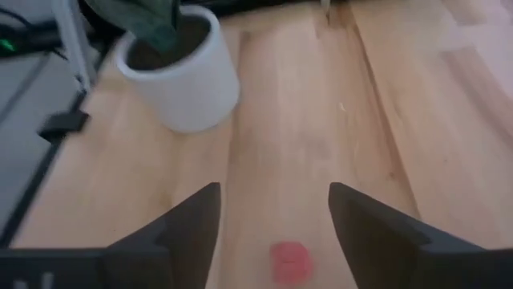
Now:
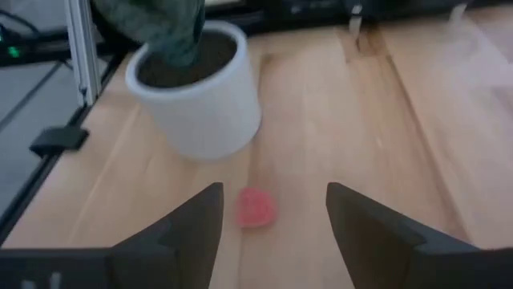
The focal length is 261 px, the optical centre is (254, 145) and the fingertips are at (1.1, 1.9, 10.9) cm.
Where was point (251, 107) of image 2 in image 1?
[229, 83]
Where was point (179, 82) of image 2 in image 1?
[164, 63]
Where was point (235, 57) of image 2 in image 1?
[209, 38]
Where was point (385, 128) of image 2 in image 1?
[347, 94]
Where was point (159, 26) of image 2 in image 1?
[139, 14]
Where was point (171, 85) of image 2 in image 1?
[156, 67]
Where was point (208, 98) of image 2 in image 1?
[189, 77]
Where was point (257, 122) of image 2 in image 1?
[236, 95]
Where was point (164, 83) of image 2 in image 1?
[151, 66]
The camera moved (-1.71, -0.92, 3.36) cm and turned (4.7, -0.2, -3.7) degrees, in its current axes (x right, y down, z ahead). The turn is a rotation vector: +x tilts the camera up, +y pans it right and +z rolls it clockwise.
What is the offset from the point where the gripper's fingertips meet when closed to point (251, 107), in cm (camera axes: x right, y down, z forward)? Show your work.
Same point in image 1: (229, 83)
Lens distortion: small
With the camera's turn undone = (229, 83) rotated by (-4.7, 0.2, 3.7) degrees = (234, 104)
Shift in x = 234 − 251 = -17 px
Pixels from centre = 234 − 254 = -20 px
Depth = (focal length × move right − pixels from centre × move ahead) / shift = (261 × (-1.71) − (-20) × 3.36) / (-17) = (-446.31 − (-67.2)) / (-17) = -379.11 / (-17) = 22.3 cm
Right of the camera = (x − centre x) × depth / focal length = (251 − 254) × 22.3 / 261 = -0.3 cm
Down from the camera = (y − centre y) × depth / focal length = (107 − 145) × 22.3 / 261 = -3.2 cm
Offset = (right, down, depth) − fingertips = (-0.3, -3.2, 22.3) − (1.1, 1.9, 10.9) = (-1.4, -5.1, 11.4) cm
If I closed now, would that point be between the fingertips? no
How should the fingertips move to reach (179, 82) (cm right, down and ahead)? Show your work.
Same point in image 1: (164, 63)
Lens distortion: small
With the camera's turn undone = (164, 63) rotated by (-4.7, 0.2, 3.7) degrees = (172, 81)
Shift in x = 172 − 179 = -7 px, too small to triangulate
Depth by eye ≈ 18.8 cm
Right of the camera = (x − centre x) × depth / focal length = (179 − 254) × 18.8 / 261 = -5.4 cm
Down from the camera = (y − centre y) × depth / focal length = (82 − 145) × 18.8 / 261 = -4.5 cm
Offset = (right, down, depth) − fingertips = (-5.4, -4.5, 18.8) − (1.1, 1.9, 10.9) = (-6.5, -6.4, 7.9) cm
If I closed now, would that point be between the fingertips? no
